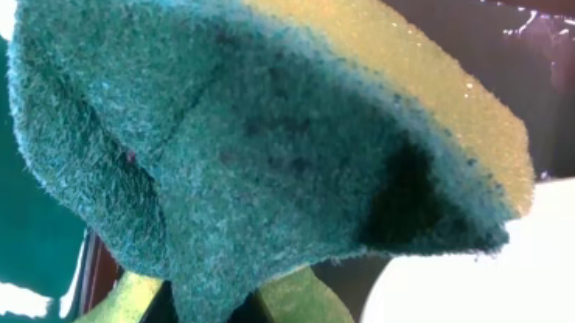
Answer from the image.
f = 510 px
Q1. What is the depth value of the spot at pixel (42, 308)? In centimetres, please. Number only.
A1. 24.3

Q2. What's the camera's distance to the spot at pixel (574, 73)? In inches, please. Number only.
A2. 10.2

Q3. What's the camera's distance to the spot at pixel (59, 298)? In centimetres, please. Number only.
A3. 24.3

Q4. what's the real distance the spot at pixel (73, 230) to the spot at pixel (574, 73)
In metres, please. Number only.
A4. 0.251

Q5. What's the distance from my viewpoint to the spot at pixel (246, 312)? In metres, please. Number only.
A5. 0.078

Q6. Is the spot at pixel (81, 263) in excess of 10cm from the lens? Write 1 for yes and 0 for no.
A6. 1

